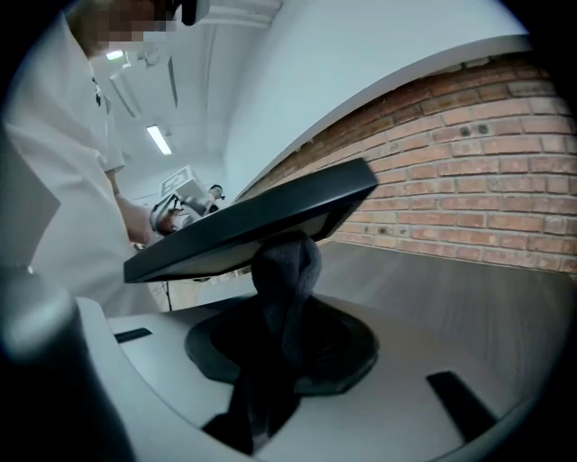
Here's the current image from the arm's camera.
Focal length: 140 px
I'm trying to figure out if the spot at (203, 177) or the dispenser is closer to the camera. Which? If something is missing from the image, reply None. None
